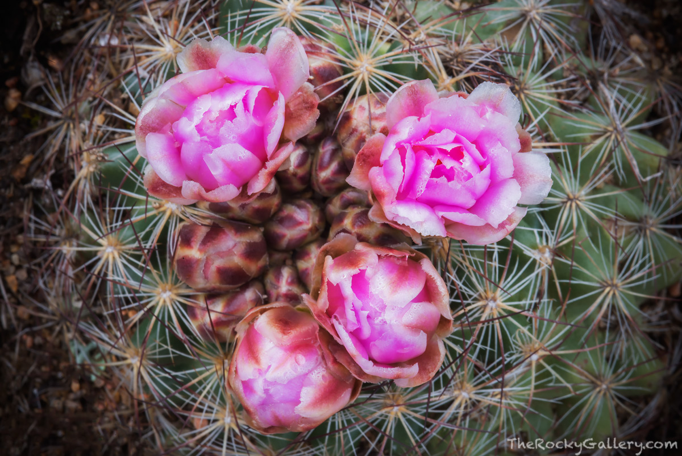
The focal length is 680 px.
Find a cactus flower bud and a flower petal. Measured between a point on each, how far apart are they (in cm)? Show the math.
Cactus flower bud: pixel (381, 309), depth ≈ 8.5 cm
Flower petal: pixel (486, 229), depth ≈ 8.6 cm
Gap across the image ≈ 1.7 cm
Depth gap = 8.6 - 8.5 = 0.1 cm
Straight-line distance = √(gap across the image² + depth gap²) = √(1.7² + 0.1²) = 1.7 cm
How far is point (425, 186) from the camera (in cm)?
8.4
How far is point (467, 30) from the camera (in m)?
0.122
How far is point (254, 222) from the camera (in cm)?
10.6
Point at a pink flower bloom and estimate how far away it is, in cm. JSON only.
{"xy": [451, 164], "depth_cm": 8.4}
